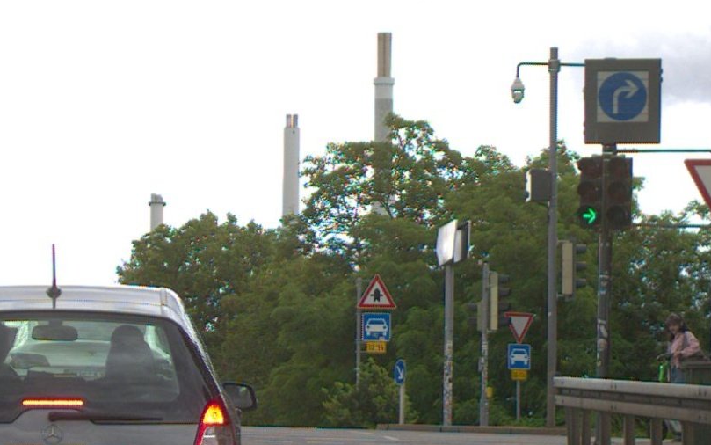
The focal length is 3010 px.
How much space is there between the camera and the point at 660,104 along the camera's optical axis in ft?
118

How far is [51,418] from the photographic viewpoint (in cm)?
1220

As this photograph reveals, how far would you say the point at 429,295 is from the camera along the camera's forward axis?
7943 cm

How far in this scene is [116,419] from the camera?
12.5m

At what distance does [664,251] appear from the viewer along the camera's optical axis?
3080 inches

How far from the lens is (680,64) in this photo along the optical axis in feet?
118

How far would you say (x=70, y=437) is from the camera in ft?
40.3

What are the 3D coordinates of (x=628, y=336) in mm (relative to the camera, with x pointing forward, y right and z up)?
(74420, 6695, -2792)

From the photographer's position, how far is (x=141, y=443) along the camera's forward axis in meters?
12.3

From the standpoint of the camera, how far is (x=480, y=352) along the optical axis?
64.9 metres
